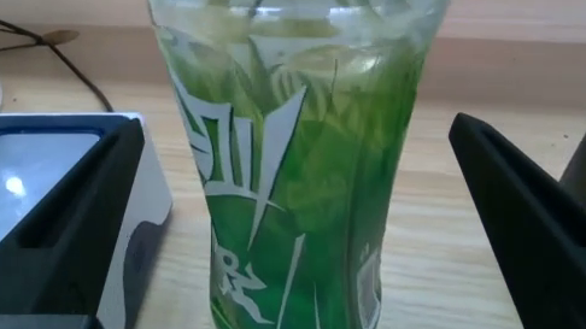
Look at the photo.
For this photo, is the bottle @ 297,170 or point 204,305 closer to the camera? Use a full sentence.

In the depth comparison of the bottle @ 297,170 and point 204,305, the closer one is the bottle @ 297,170.

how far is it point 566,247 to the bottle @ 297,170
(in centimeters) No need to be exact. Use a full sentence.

Measured point to point, point 566,247 and the bottle @ 297,170 are 5 centimeters apart.

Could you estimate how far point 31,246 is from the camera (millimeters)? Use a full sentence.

In this image, the depth of point 31,246 is roughly 75 millimeters.

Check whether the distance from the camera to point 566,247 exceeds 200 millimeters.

no

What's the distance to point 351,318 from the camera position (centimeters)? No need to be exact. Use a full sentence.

Point 351,318 lies at roughly 14 centimeters from the camera.

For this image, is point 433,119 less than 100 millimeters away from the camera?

no

